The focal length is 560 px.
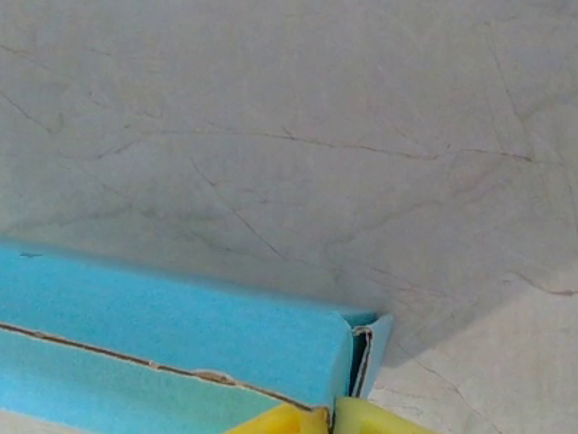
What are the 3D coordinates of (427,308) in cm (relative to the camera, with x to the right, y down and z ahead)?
(5.5, 3.6, 22.0)

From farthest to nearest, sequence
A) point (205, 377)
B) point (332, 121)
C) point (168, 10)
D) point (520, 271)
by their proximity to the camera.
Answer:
point (168, 10), point (332, 121), point (520, 271), point (205, 377)

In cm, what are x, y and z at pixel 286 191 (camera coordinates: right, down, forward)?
(-0.1, -1.1, 23.7)

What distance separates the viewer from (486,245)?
216 millimetres

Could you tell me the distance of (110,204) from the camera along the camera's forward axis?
255 mm

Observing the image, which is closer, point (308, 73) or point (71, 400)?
point (71, 400)

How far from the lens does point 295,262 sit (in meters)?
0.233

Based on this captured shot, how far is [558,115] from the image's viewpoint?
21.3 centimetres

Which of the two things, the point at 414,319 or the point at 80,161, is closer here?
the point at 414,319

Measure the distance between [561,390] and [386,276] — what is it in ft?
0.259

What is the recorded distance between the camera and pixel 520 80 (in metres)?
0.218

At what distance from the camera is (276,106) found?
240 mm

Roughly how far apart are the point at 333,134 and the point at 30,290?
0.152 meters

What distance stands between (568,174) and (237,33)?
0.494 feet

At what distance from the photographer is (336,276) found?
0.751ft

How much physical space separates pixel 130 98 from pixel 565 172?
188 millimetres

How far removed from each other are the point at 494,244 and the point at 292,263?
82 millimetres

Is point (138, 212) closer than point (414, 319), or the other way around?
point (414, 319)

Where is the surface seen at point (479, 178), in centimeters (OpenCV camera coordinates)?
(7.6, -1.5, 21.9)

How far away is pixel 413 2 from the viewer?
0.230m

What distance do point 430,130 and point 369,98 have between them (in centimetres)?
2.9

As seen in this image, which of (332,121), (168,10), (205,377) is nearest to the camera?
(205,377)

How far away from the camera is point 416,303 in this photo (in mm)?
221
